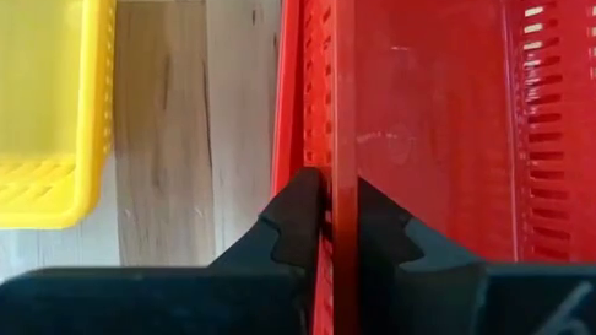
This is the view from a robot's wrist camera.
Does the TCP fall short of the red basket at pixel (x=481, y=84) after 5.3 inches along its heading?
No.

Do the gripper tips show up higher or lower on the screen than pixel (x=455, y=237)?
Higher.

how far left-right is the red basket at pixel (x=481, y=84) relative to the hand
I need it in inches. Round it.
Right: 3 inches.

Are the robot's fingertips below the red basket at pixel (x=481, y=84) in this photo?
Yes.

